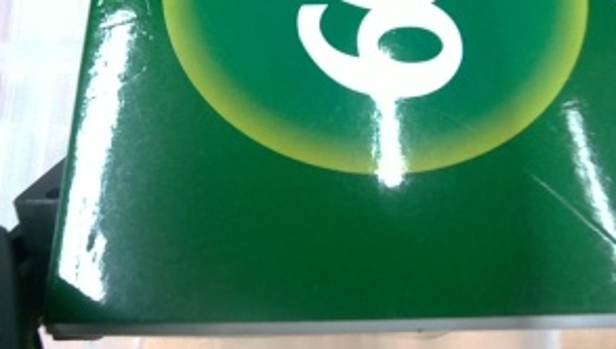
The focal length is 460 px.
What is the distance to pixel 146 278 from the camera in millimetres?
65

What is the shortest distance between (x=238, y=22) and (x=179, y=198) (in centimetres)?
3.0

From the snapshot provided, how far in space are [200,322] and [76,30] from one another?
0.28 meters

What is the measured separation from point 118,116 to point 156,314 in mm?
30

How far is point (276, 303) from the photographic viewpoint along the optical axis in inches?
2.50

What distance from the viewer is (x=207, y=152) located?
0.07 metres

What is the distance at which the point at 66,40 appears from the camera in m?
0.29

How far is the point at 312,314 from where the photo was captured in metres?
0.06

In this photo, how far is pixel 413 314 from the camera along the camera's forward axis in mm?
63

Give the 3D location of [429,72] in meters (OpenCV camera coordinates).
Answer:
(0.019, -0.016, 0.071)

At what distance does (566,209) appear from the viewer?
2.54 inches

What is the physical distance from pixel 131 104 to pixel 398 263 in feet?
0.15

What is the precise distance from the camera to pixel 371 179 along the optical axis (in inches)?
2.63

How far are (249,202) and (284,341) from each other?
207 millimetres

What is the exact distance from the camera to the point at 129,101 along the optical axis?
0.07 meters

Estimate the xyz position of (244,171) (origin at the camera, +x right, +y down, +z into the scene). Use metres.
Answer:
(-0.009, -0.001, 0.068)

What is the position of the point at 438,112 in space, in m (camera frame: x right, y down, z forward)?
(0.020, -0.010, 0.069)
